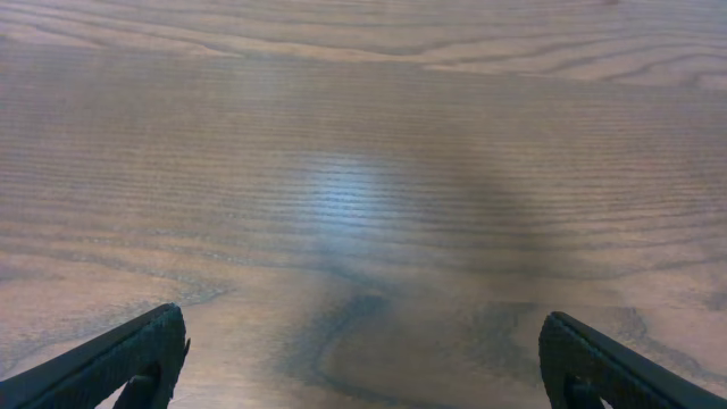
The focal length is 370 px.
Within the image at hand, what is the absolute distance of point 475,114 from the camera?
26.5 centimetres

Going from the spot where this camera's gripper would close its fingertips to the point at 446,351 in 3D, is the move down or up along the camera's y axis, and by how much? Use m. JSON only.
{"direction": "down", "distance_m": 0.039}

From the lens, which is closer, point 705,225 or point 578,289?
point 578,289

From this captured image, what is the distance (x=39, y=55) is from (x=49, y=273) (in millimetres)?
183

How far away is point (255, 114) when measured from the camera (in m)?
0.253

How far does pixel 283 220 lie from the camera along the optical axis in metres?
0.213

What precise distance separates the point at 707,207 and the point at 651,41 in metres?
0.174

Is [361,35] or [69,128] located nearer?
[69,128]

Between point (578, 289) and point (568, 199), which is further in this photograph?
point (568, 199)

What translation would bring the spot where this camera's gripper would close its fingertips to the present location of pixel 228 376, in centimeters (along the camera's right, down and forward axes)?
(-6.1, 4.6, 7.6)

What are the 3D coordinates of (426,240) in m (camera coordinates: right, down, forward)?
(0.038, 0.021, 0.212)

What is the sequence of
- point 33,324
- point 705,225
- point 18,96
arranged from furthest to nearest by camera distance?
point 18,96 → point 705,225 → point 33,324

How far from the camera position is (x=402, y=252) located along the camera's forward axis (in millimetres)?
207

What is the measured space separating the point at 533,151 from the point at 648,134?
0.306 feet

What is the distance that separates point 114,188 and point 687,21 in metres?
0.498

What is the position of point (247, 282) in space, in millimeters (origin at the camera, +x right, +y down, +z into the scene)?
(-59, 42, 193)

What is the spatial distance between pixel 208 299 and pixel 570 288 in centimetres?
19.4

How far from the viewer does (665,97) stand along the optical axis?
0.287m

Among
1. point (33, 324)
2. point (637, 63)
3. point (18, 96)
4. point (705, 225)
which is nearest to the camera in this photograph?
point (33, 324)

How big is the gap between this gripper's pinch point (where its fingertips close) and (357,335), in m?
0.094

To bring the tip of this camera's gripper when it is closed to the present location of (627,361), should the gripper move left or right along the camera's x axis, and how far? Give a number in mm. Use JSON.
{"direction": "right", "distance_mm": 49}

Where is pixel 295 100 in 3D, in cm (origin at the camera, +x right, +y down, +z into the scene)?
(-4.6, -7.3, 26.1)

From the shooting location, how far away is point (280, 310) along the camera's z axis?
0.187 meters

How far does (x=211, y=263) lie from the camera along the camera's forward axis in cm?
19.8

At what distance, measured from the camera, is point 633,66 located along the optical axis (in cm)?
30.4

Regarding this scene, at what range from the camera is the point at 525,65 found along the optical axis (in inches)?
11.67
